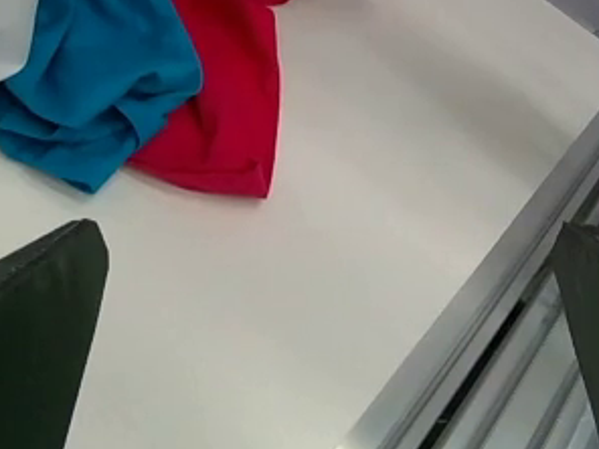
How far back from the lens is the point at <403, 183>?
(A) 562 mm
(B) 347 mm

A

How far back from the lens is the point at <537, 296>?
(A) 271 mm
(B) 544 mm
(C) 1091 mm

B

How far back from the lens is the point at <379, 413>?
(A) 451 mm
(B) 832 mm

A

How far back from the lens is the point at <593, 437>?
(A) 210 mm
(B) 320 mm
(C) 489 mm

C

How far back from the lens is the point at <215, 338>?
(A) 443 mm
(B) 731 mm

A

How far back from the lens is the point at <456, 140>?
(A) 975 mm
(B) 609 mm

B

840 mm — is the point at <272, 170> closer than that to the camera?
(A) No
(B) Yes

B

